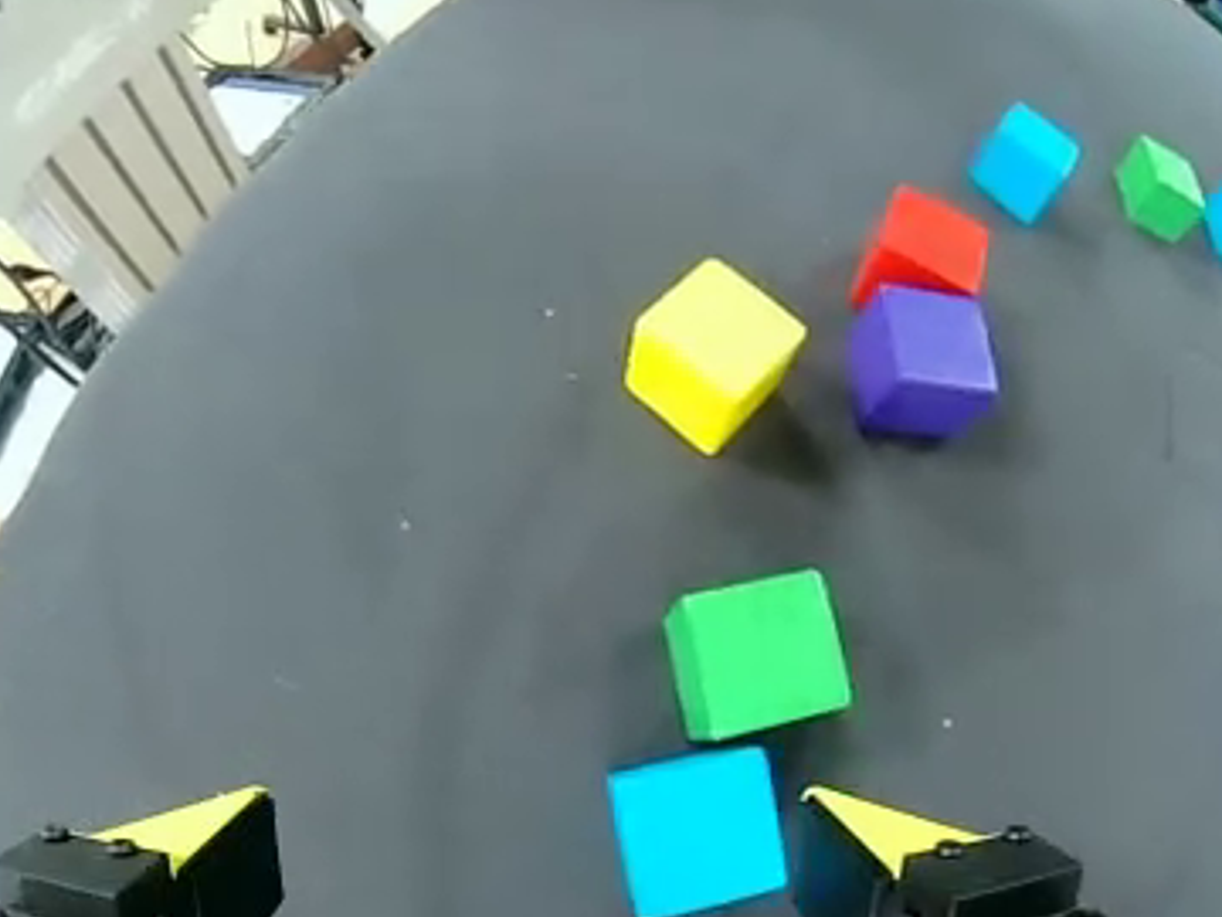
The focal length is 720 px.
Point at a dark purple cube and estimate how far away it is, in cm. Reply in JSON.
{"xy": [921, 361], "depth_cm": 15.6}
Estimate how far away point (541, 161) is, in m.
0.212
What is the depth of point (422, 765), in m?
0.162
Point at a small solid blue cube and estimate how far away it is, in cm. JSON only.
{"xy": [700, 833], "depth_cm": 12.8}
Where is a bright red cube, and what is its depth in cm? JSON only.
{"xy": [921, 246], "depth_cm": 16.6}
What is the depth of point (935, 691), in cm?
16.5
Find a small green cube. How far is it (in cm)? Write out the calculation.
Location: (762, 650)
Edge pixels: (739, 585), (773, 727)
Apparent size = √((773 - 739)² + (727 - 585)²) = 146 px
Actual size ≈ 2.9 cm
Distance from the camera = focal length × actual size / apparent size = 720 × 2.9 / 146 = 14.3 cm
